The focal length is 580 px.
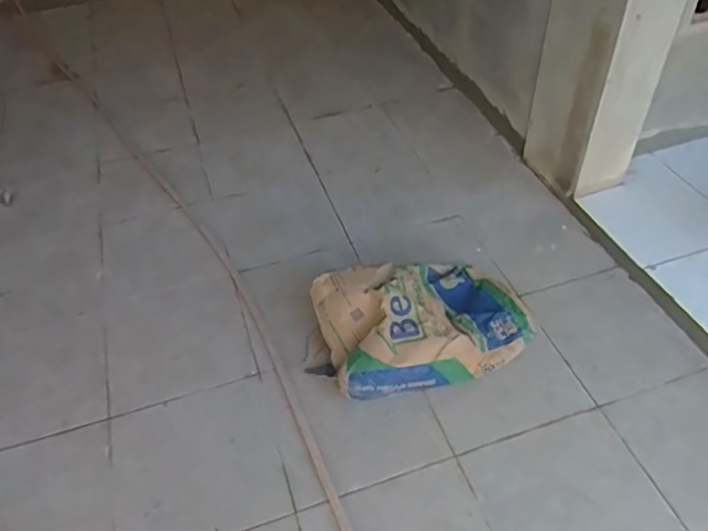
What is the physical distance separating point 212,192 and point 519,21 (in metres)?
1.327

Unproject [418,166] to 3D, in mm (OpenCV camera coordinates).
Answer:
(226, -348, 2042)

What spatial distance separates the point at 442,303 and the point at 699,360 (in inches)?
27.36

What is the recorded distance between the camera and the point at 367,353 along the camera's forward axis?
55.90 inches

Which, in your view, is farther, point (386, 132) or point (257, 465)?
point (386, 132)

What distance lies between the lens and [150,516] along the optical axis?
4.344 feet

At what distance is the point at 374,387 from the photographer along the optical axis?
55.72 inches

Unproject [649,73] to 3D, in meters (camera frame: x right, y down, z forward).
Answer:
(0.868, -0.564, 1.702)

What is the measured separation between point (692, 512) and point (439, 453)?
1.844 ft

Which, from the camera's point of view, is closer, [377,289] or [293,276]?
[377,289]

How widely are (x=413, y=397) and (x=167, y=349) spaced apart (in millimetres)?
701

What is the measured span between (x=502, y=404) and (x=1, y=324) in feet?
4.813

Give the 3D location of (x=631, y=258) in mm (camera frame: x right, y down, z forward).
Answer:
(861, -23, 1796)

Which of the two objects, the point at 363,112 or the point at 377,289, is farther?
the point at 363,112

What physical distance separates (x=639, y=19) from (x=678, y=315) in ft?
2.697

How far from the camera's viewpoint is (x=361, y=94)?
2.513 m

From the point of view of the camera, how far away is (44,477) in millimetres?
1415

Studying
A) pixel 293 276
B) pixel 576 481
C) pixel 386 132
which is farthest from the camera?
pixel 386 132

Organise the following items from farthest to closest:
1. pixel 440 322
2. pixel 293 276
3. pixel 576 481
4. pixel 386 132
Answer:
pixel 386 132
pixel 293 276
pixel 440 322
pixel 576 481

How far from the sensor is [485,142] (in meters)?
2.266

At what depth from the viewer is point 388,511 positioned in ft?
4.276

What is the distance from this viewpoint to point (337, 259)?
5.998 ft

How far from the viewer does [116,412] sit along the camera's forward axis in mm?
1514
